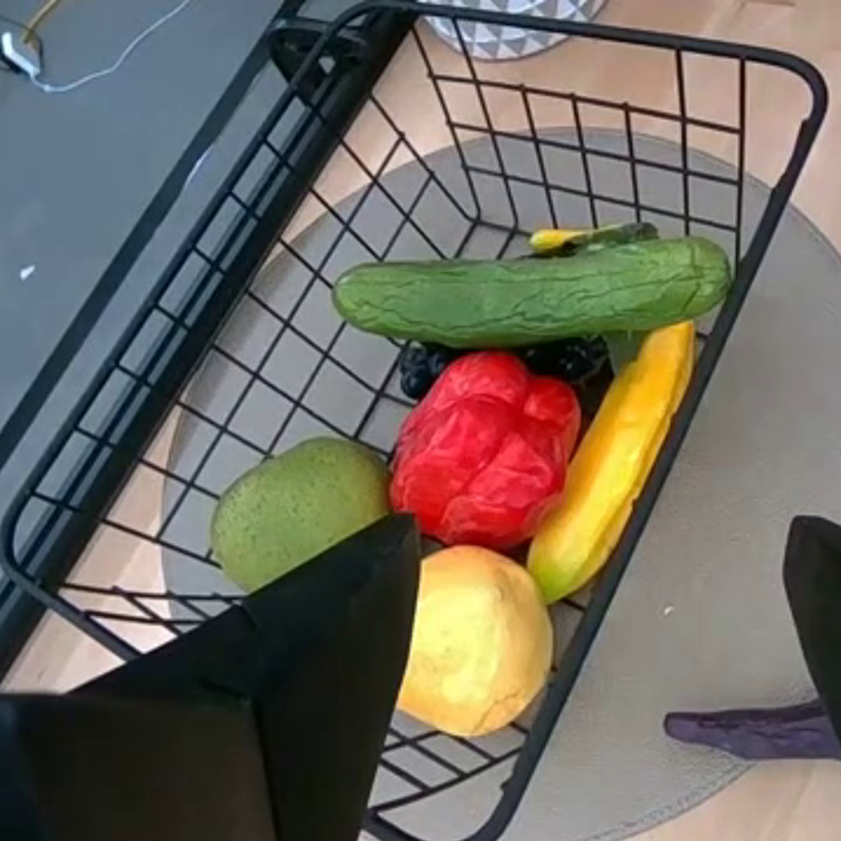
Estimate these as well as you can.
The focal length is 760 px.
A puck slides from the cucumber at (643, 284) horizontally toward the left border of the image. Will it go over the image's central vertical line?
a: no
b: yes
b: yes
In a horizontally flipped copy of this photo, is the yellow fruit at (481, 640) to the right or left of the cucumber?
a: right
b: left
a: right
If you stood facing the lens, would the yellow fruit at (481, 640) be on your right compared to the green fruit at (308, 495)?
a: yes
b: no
b: no
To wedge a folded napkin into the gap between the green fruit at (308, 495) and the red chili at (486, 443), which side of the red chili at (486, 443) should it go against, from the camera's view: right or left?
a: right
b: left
b: left
